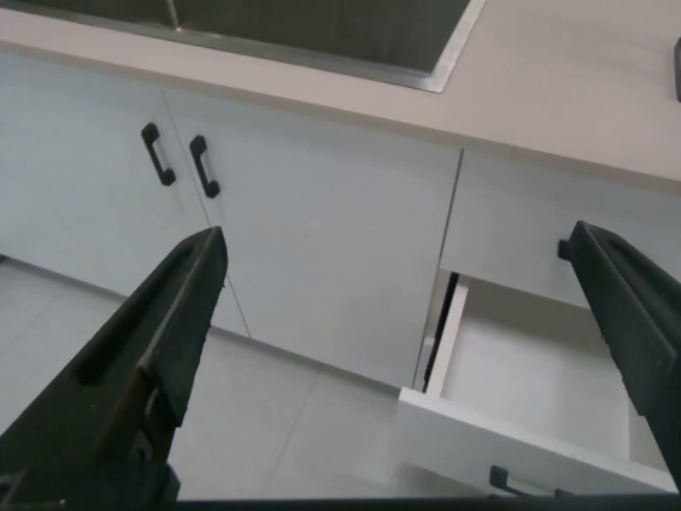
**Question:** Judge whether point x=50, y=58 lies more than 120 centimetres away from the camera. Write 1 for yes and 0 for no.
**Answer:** 0

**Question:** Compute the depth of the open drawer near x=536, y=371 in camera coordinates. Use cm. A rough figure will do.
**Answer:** Approximately 75 centimetres.

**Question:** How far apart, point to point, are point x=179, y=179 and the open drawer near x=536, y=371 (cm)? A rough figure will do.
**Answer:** Approximately 65 centimetres.

